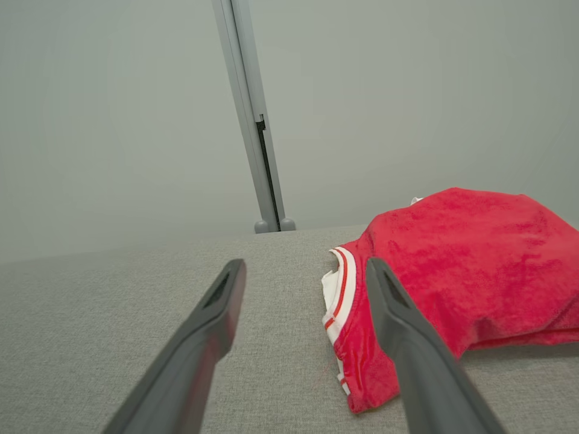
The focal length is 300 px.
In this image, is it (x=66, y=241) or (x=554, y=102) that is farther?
(x=66, y=241)

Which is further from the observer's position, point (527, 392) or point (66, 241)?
point (66, 241)

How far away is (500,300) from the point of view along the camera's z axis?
198 mm

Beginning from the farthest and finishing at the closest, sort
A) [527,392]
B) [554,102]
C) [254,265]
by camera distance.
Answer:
[554,102]
[254,265]
[527,392]

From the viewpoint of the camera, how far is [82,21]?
62.4cm

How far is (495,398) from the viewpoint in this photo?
7.00 inches

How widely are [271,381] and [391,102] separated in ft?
1.980

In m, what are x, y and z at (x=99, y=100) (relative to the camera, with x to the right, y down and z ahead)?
(-0.444, -0.273, 0.695)

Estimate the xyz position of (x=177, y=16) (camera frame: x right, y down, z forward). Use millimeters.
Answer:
(-231, -414, 607)

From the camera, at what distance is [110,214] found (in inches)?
32.61

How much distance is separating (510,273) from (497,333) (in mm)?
48

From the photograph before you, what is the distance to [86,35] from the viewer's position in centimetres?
63.5

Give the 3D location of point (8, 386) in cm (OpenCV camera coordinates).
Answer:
(-25.2, 15.2, 26.0)

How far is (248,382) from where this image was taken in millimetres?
220

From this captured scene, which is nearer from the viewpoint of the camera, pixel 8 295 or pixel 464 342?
pixel 464 342

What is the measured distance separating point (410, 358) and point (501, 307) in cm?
16.9

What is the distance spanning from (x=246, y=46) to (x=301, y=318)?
22.84 inches

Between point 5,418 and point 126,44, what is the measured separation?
68.5cm

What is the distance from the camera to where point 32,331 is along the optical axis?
330 mm

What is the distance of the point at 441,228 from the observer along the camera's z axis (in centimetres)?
26.0

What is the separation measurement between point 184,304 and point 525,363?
11.78 inches

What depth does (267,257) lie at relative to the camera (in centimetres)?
38.5

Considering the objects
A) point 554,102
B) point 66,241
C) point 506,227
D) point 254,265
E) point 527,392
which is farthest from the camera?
point 66,241
